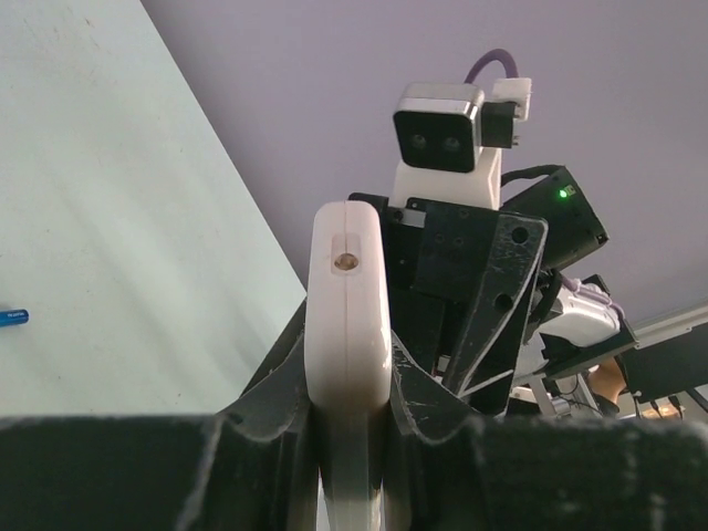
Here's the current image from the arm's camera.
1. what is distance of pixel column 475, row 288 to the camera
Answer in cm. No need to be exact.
20 cm
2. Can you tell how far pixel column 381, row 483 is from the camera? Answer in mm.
100 mm
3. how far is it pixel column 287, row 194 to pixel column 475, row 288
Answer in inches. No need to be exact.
25 in
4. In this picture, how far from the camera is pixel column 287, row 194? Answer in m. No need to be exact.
0.79 m
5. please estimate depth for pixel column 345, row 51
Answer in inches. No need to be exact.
28 in
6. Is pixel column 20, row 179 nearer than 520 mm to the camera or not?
Yep
